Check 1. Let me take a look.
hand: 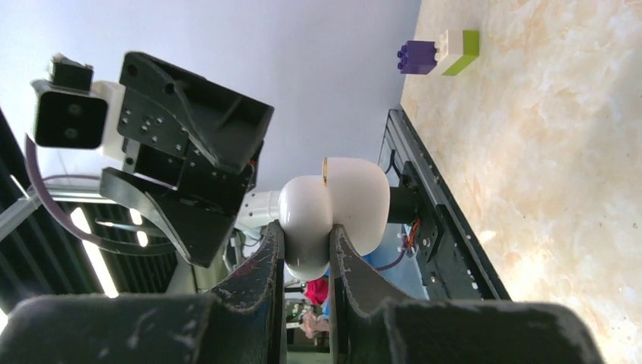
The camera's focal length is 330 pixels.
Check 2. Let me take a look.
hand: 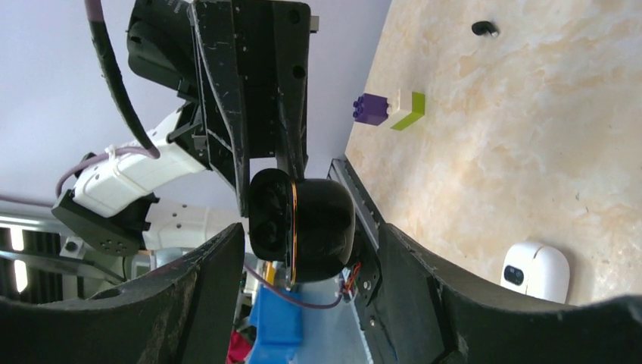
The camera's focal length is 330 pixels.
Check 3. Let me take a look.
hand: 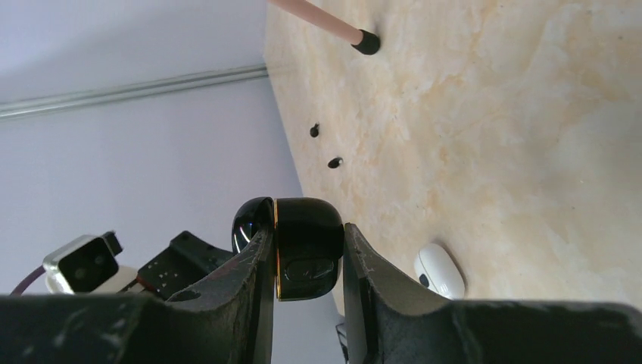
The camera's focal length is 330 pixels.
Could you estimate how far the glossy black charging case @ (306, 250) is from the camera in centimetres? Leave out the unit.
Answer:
13.2
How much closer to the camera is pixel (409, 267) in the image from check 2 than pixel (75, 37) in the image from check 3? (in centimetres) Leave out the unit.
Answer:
54.9
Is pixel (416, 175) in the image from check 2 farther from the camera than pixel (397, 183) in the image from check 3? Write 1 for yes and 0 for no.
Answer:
1
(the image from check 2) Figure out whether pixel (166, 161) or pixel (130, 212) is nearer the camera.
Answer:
pixel (166, 161)
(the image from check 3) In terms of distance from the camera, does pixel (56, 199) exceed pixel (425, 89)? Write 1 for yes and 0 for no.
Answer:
1
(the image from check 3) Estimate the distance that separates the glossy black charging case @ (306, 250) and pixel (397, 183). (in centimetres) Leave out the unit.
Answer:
23.5
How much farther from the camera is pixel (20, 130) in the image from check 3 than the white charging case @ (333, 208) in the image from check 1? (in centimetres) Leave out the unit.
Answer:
65.7
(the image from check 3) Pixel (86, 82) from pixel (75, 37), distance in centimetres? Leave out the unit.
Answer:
15.9
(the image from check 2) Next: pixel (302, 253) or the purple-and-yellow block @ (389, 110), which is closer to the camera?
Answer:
pixel (302, 253)
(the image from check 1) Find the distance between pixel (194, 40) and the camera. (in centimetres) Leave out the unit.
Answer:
69.1
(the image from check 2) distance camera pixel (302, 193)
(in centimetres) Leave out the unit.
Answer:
14.7
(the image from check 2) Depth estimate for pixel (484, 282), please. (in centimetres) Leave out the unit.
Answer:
8.3
